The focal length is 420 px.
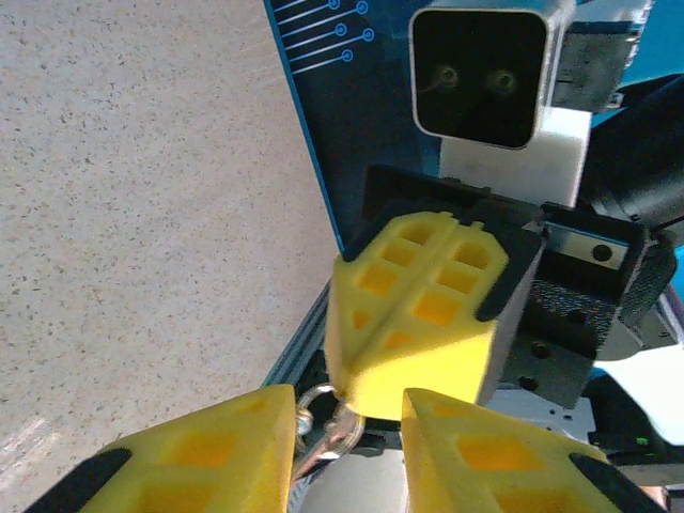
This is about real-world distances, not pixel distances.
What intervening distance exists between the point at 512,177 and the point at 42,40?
1.096 ft

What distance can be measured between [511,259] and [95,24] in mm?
381

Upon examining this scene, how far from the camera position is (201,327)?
407 millimetres

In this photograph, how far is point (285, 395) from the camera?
83 millimetres

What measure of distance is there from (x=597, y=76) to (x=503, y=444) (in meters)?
0.103

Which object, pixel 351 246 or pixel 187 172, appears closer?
pixel 351 246

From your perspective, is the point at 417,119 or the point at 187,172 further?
the point at 187,172

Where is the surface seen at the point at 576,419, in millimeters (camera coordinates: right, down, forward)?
(239, 167, 420)

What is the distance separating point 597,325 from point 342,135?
602 millimetres

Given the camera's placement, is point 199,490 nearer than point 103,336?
Yes

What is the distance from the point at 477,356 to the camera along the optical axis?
4.04 inches

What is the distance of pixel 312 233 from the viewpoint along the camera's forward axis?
65.6cm

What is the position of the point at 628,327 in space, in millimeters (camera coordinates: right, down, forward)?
(161, 40, 231)

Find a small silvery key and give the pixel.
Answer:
(340, 433)

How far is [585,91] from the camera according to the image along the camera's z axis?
0.118 m

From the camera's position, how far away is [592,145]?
7.63 inches

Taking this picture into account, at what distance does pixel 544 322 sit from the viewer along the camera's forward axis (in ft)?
0.477

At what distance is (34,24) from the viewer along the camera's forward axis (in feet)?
0.950
